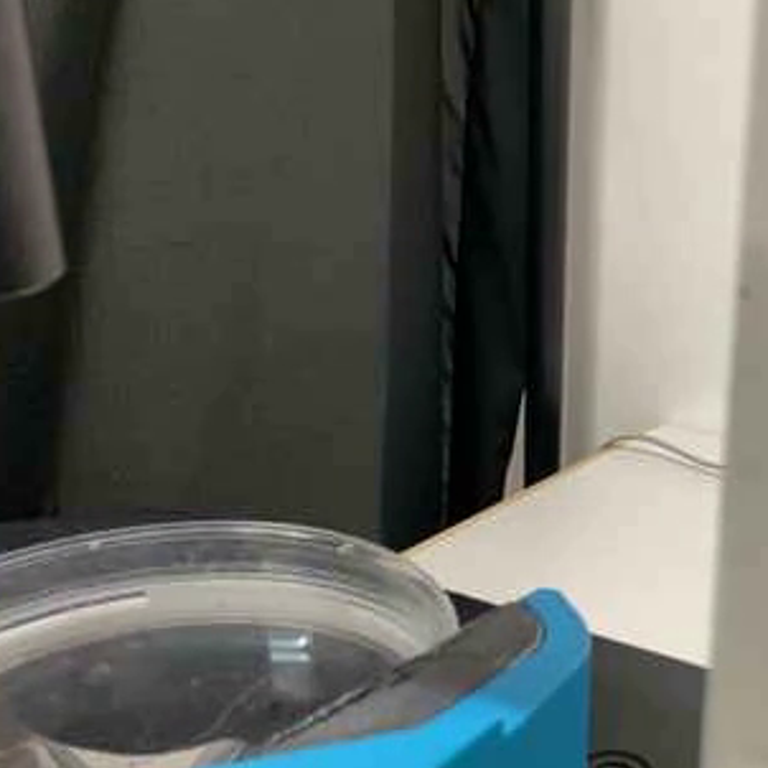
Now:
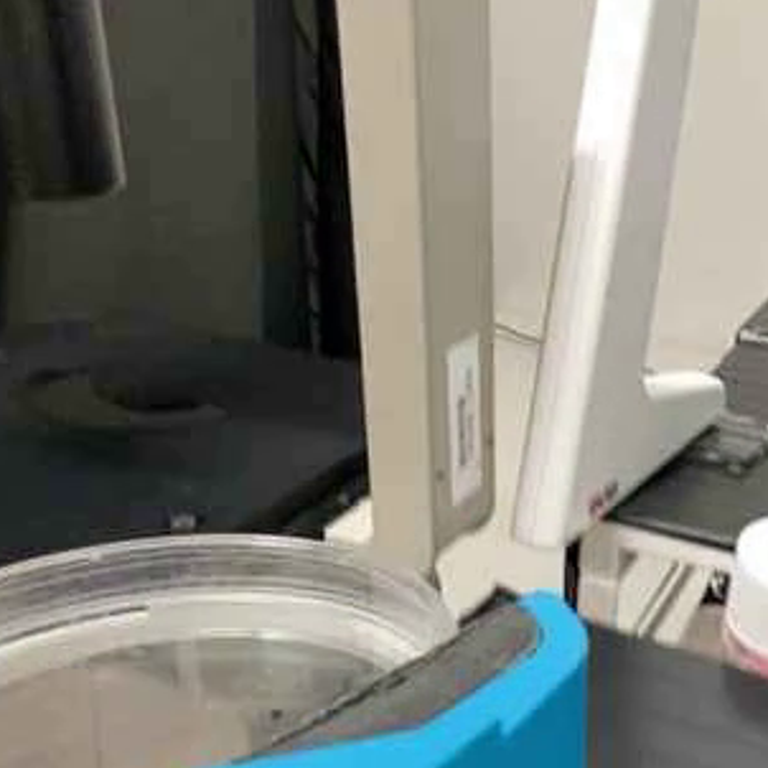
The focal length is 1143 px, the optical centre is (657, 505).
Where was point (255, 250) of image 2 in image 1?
[382, 142]
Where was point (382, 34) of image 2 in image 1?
out of view
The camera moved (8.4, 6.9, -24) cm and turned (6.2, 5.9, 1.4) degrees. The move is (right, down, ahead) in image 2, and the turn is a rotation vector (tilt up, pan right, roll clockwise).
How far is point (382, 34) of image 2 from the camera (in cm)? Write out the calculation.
Same point in image 1: out of view, so can't triangulate
Depth by eye: about 27.7 cm
